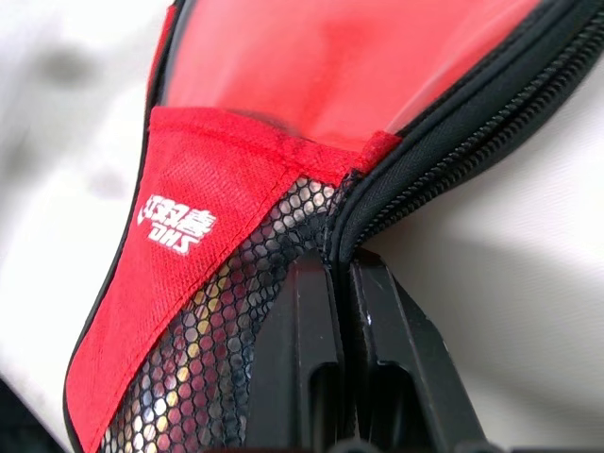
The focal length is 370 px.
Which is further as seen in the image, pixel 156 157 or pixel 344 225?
pixel 156 157

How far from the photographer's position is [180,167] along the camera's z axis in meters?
0.119

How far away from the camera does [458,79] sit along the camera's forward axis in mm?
78

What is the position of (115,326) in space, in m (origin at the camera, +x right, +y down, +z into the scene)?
(-0.058, 0.032, 0.115)

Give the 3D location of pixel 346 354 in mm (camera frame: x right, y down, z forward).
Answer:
(10, 25, 72)

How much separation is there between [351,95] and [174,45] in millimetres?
98

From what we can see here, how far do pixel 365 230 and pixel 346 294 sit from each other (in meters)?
0.015

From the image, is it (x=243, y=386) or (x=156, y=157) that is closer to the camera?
(x=243, y=386)

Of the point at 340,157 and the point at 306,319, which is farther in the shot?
the point at 340,157

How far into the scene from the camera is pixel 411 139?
3.06 inches

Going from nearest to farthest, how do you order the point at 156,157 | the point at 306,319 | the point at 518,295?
the point at 306,319 < the point at 518,295 < the point at 156,157

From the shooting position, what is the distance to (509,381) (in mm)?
90

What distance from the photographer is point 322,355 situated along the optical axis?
6.1 cm

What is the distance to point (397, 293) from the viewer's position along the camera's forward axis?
0.234 feet

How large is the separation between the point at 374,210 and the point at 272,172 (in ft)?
0.120

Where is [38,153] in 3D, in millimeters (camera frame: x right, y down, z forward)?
(-189, -52, 264)

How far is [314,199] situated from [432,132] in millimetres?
34

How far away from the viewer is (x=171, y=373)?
98 mm

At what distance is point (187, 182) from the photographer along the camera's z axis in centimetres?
11.6

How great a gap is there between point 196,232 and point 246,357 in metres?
0.040

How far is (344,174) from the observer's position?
93 millimetres

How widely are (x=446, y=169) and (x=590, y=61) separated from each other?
0.035 m

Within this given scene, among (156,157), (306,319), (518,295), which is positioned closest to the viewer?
(306,319)
